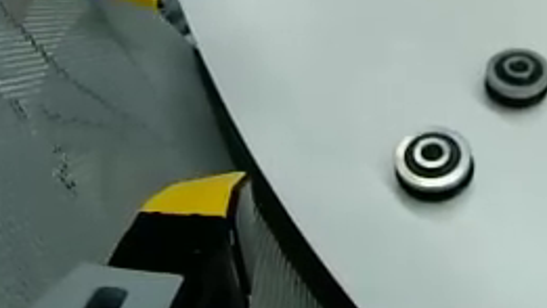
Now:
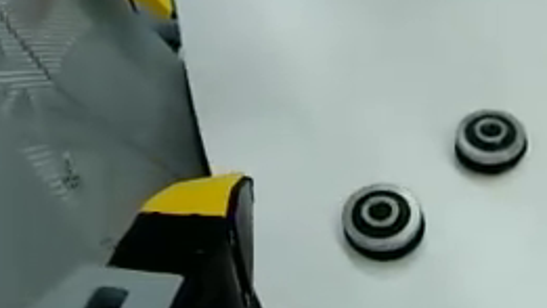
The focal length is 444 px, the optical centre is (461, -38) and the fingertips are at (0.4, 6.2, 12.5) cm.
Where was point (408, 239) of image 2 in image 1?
[460, 177]
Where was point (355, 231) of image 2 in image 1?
[409, 173]
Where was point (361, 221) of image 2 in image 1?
[414, 163]
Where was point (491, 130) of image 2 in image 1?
[519, 67]
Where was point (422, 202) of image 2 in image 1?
[468, 140]
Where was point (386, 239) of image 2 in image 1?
[439, 180]
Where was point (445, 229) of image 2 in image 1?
[485, 171]
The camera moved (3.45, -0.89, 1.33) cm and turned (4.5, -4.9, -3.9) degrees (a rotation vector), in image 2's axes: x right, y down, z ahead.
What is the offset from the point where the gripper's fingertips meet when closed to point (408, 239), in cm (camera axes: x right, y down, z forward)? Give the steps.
Same point in image 1: (460, 177)
Lens distortion: too large to triangulate
Depth by eye ~ 18.8 cm
Right of the camera ~ -2.6 cm
Down from the camera ~ 13.7 cm
From the fingertips = (right, down, depth) - fingertips = (-2.6, 13.7, 18.8) - (0.4, 6.2, 12.5) = (-3.0, 7.5, 6.3) cm
Between the fingers? no
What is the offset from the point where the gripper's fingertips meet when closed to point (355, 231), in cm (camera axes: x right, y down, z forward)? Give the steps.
Same point in image 1: (409, 173)
Lens distortion: too large to triangulate
Depth by eye ~ 18.8 cm
Right of the camera ~ -5.3 cm
Down from the camera ~ 13.4 cm
From the fingertips = (right, down, depth) - fingertips = (-5.3, 13.4, 18.8) - (0.4, 6.2, 12.5) = (-5.7, 7.2, 6.3) cm
Between the fingers? no
